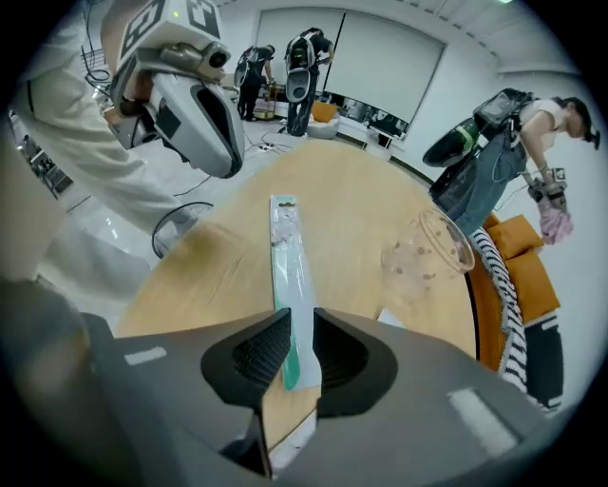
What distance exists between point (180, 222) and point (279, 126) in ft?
8.14

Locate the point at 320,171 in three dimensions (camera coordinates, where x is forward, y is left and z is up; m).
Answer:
(0.302, -0.040, 0.150)

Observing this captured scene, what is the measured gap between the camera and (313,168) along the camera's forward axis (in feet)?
0.99

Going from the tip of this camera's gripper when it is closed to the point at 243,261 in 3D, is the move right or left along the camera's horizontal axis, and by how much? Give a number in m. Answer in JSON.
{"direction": "left", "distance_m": 0.055}

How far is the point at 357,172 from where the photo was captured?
0.35 metres

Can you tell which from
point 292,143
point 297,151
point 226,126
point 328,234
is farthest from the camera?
point 292,143

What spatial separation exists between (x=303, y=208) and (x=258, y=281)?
0.12 metres

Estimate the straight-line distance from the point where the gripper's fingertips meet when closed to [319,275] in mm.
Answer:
55

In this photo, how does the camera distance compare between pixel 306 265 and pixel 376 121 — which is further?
pixel 376 121

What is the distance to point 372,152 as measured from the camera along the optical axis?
207.7 centimetres

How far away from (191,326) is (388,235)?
281mm

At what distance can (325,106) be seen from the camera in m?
1.86

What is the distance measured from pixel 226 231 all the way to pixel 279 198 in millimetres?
94

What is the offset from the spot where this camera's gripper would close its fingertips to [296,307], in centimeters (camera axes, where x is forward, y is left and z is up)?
(2.0, -0.2, -1.1)

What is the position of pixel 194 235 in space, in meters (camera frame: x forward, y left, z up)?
(0.149, 0.130, 0.004)

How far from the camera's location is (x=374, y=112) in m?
2.06

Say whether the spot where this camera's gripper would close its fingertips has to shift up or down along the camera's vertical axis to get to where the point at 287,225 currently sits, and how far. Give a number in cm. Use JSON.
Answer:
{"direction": "up", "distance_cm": 7.0}

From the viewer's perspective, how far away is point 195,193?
822 mm

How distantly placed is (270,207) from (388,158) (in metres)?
2.74

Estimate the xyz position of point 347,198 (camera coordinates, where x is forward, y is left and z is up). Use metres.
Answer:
(0.257, -0.083, 0.076)

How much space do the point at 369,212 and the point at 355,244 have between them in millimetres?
91

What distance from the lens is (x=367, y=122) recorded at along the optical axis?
2219 millimetres

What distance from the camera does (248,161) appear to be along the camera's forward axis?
1.16m

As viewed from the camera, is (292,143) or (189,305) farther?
(292,143)

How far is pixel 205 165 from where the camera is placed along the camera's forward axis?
9.1 cm

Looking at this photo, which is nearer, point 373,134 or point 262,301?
point 262,301

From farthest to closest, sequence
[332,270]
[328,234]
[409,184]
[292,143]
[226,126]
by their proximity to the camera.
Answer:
[292,143] → [409,184] → [328,234] → [332,270] → [226,126]
